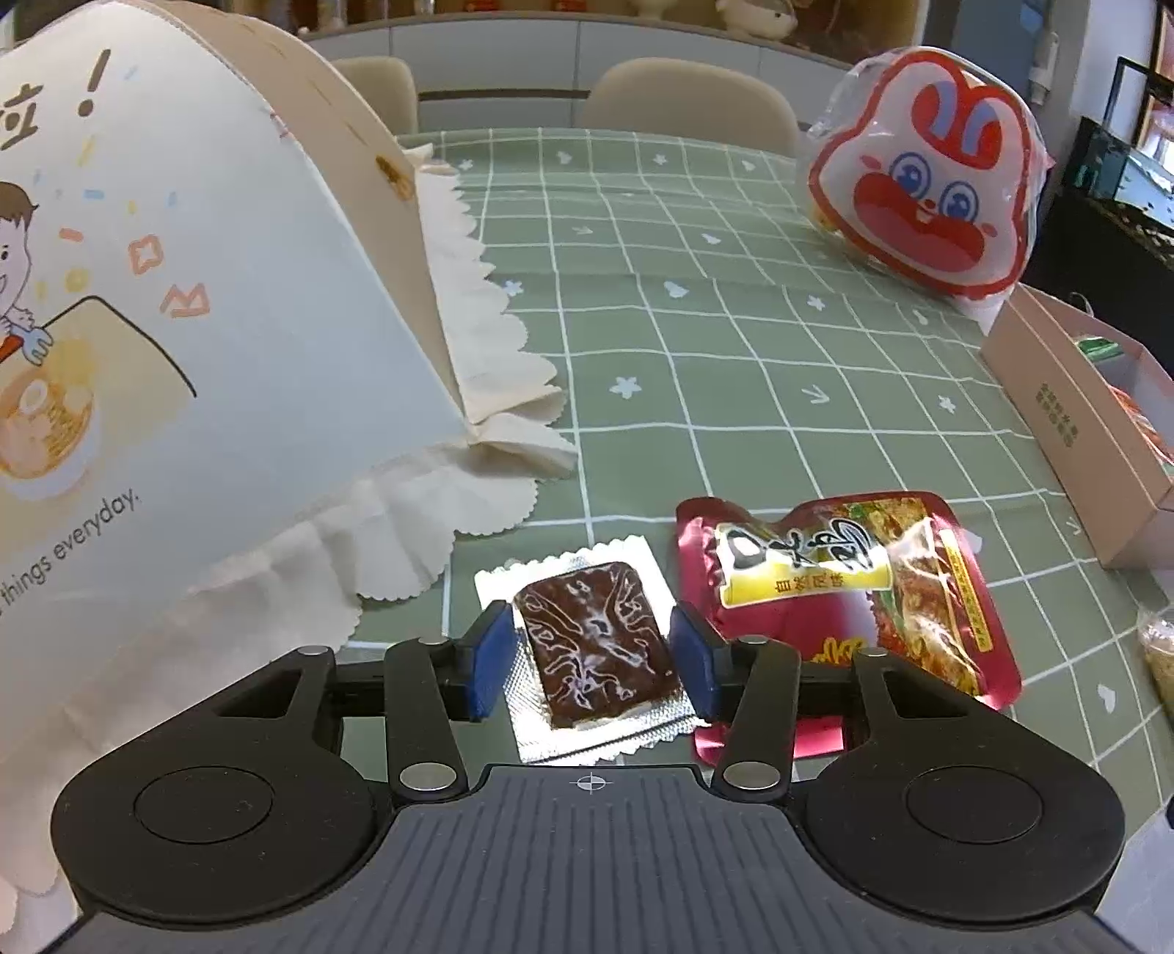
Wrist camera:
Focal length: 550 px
<question>Pulling the red snack pouch toward the side edge of the photo it's farthest from: right or left?
(1) left
(2) right</question>
<answer>1</answer>
<question>From the camera's view, which of right or left makes the statement 'the dark brown snack lies to the ___ of the red snack pouch' true?
(1) right
(2) left</question>
<answer>2</answer>
<question>Suppose the picture is shown in a mirror. Does the rabbit-face bag at pixel <924, 169> then appear on the left?
(1) yes
(2) no</question>
<answer>1</answer>
